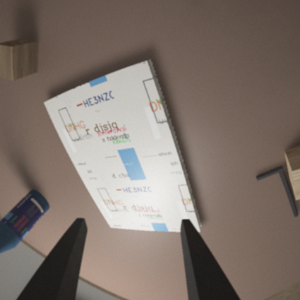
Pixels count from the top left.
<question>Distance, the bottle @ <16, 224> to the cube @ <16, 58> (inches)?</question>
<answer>about 11.2 in</answer>
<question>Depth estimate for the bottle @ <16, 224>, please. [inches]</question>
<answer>about 12.4 in</answer>
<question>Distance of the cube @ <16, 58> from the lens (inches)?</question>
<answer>about 7.5 in</answer>
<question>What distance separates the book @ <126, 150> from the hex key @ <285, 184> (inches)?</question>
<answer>about 7.1 in</answer>
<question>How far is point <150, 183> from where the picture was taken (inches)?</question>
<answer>about 9.7 in</answer>
